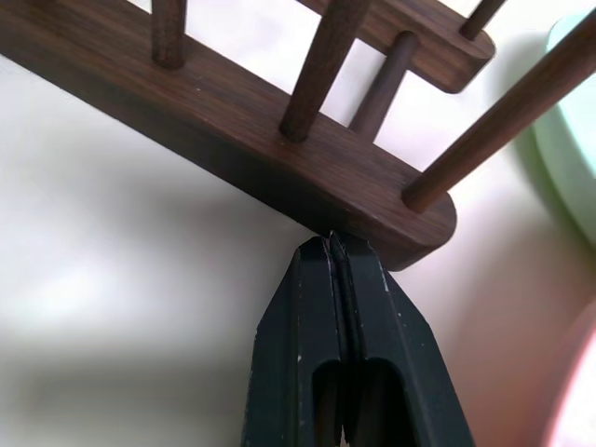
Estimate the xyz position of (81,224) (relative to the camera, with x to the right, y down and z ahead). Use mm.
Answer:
(-54, 0, 92)

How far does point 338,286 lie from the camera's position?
7.3 cm

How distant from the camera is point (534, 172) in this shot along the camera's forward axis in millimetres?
152

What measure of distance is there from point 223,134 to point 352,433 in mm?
70

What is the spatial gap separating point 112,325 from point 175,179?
4.2 cm

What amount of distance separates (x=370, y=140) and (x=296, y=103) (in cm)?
3.4

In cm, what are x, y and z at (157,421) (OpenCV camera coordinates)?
(-3.0, 4.3, 7.9)

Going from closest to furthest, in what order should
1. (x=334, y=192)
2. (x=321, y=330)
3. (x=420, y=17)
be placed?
1. (x=321, y=330)
2. (x=334, y=192)
3. (x=420, y=17)

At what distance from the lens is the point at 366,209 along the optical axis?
8.8cm

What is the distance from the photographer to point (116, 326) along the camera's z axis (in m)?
0.085

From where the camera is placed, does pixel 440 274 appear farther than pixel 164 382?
Yes

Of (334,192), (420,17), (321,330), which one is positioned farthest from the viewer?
(420,17)

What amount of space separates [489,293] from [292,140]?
81mm

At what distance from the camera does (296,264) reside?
78 millimetres

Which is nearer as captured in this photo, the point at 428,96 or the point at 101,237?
the point at 101,237

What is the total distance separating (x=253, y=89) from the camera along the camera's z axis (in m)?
0.096

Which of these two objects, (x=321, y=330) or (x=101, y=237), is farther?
(x=101, y=237)

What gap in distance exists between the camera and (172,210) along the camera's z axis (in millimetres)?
100

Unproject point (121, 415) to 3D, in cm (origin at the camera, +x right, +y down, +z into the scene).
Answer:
(-3.7, 4.2, 7.8)

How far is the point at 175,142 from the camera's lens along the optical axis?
104 mm

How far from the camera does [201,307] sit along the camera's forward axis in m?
0.092

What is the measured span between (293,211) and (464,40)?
0.120 m

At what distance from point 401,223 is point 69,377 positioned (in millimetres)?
83
